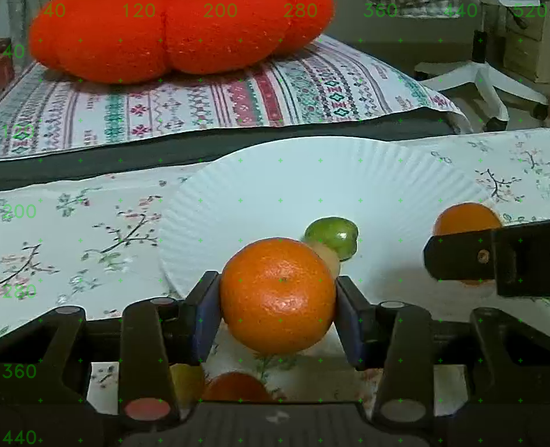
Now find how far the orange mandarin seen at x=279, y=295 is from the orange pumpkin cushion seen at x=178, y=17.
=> 319 mm
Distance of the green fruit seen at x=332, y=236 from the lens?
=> 266 mm
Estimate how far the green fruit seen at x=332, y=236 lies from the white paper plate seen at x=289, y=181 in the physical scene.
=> 74 mm
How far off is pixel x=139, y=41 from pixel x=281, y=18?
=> 137 mm
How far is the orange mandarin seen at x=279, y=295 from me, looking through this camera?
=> 130 mm
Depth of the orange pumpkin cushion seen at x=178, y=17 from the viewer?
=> 356 mm
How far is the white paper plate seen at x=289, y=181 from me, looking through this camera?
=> 324 mm
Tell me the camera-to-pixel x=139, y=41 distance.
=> 359 mm
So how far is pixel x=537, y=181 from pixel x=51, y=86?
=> 532 mm
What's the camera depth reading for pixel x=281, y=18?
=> 384 mm
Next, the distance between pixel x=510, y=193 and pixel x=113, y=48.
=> 390 mm
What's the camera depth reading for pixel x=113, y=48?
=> 360 mm
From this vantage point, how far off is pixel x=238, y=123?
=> 387 mm
